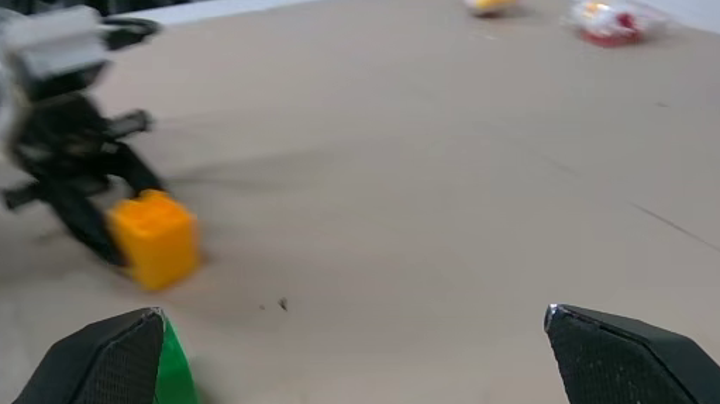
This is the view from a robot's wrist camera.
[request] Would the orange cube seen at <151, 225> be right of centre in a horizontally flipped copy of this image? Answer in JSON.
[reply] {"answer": "yes"}
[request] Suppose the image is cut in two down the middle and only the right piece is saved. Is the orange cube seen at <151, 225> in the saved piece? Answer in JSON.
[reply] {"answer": "no"}
